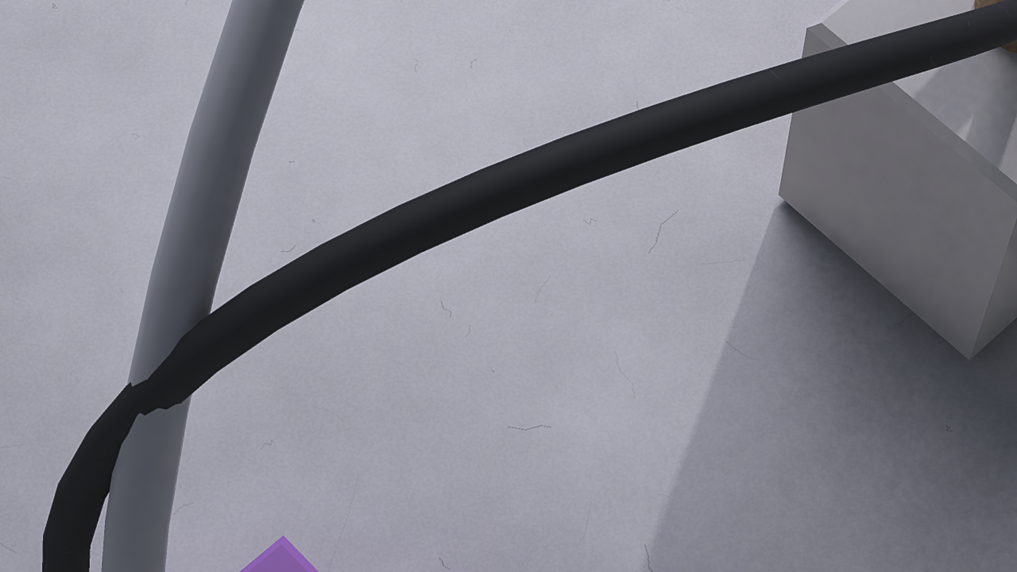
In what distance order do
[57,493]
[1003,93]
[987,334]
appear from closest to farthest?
1. [57,493]
2. [1003,93]
3. [987,334]

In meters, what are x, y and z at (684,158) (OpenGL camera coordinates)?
(0.041, 0.030, -0.586)

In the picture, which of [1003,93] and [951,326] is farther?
[951,326]

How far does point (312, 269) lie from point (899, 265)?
0.210m

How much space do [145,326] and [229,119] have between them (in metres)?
0.036

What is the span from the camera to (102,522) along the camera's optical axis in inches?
21.32

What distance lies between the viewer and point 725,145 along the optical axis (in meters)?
0.587

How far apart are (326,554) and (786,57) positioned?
0.541 feet

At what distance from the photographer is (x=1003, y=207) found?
1.658 feet

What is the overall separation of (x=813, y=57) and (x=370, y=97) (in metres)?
0.203

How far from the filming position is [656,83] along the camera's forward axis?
0.596m

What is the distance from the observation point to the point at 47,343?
56.3 cm

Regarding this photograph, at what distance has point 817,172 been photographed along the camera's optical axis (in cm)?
55.7

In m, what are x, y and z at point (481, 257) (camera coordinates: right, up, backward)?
(-0.006, 0.006, -0.573)

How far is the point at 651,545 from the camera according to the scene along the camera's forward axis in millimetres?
538

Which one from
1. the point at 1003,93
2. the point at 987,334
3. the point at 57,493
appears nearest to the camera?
the point at 57,493

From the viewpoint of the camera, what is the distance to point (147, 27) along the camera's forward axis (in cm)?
60.4

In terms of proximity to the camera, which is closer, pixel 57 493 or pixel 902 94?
pixel 57 493

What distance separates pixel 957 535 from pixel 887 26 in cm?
11.0

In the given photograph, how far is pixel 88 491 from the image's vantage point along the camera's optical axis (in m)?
0.402

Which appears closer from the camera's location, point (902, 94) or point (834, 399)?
point (902, 94)

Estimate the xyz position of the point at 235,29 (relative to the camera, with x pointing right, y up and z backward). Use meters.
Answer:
(-0.041, 0.038, -0.376)
